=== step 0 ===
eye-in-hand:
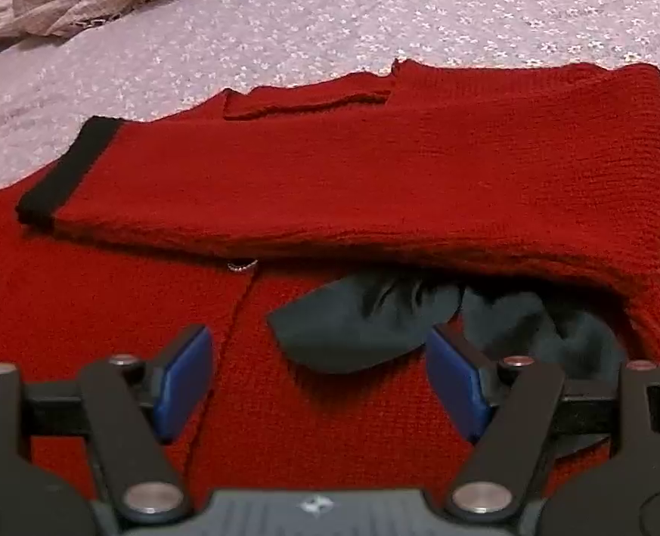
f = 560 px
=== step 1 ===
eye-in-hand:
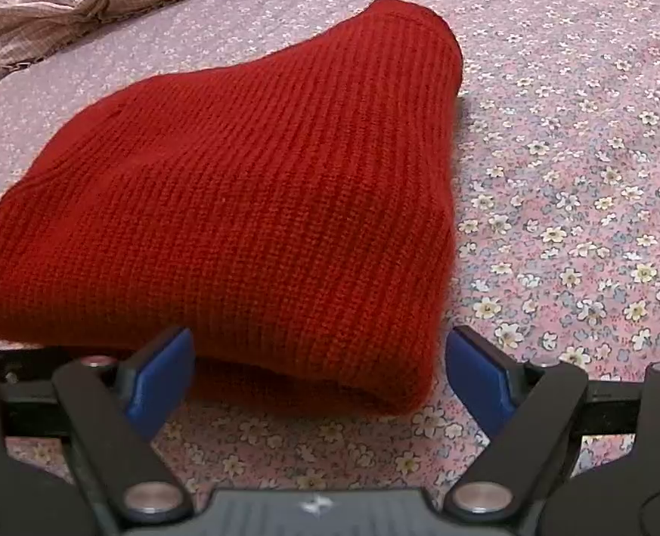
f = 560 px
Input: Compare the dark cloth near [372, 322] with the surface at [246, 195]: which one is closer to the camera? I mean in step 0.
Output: The dark cloth near [372, 322].
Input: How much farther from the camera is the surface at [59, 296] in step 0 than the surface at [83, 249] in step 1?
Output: 11.0 cm.
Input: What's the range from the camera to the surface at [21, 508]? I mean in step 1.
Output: 5.2 cm.
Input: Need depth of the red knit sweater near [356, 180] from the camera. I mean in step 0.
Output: 30.5 cm.
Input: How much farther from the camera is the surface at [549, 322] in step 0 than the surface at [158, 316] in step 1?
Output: 2.8 cm.
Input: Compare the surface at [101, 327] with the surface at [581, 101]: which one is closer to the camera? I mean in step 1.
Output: The surface at [101, 327].
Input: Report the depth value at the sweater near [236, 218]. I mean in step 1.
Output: 18.8 cm.
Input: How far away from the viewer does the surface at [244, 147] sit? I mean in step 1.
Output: 20.3 cm.
